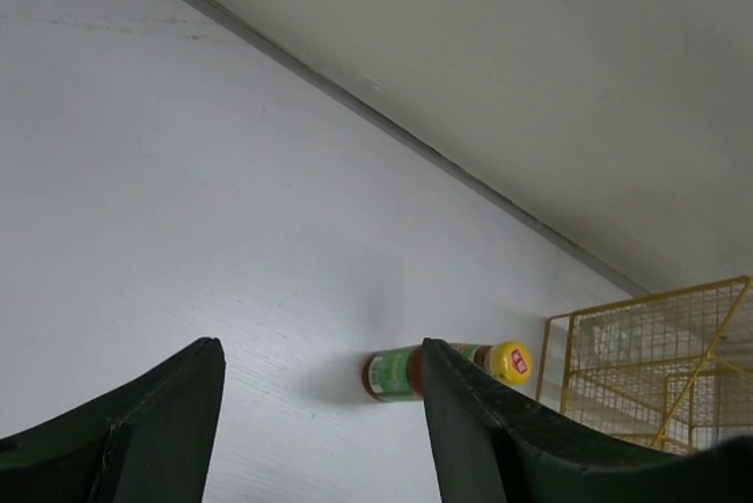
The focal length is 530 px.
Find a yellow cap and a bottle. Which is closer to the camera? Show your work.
Yellow cap: pixel (508, 359), depth: about 38.5 cm
Bottle: pixel (390, 372), depth: about 49.3 cm
Compare the depths: 38.5 < 49.3
Closer: yellow cap
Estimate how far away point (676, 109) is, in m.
0.51
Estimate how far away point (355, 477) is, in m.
0.52
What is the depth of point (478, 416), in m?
0.09
